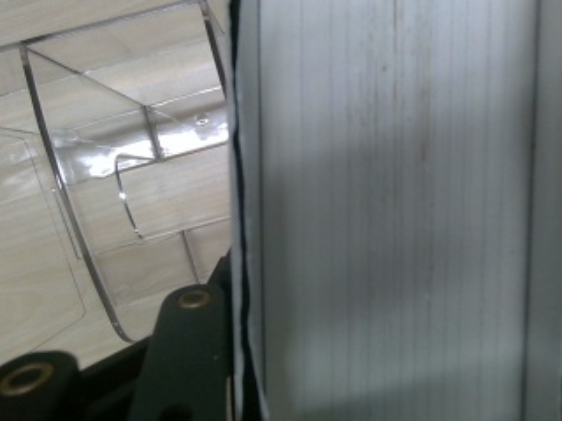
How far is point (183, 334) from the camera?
2.68 inches

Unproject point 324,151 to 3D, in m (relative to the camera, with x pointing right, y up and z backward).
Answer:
(0.007, 0.009, -0.060)

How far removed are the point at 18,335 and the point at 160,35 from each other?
25.9 cm

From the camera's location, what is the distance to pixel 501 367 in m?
0.059

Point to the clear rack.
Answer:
[104,149]

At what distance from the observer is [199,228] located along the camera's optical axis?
0.299 meters

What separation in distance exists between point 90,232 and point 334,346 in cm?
28.4

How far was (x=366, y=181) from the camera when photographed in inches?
2.34

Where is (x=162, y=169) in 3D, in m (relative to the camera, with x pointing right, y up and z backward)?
(-0.088, 0.031, -0.296)

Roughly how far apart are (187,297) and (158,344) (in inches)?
0.57

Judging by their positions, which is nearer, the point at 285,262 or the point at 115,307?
the point at 285,262

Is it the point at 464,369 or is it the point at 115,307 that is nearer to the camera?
the point at 464,369

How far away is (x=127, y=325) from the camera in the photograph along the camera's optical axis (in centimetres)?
30.8

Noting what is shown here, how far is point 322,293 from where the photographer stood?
62 mm

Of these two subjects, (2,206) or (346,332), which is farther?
(2,206)

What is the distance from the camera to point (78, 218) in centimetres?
30.1

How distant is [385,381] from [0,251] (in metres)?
0.328

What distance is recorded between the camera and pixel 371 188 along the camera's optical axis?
5.9 cm
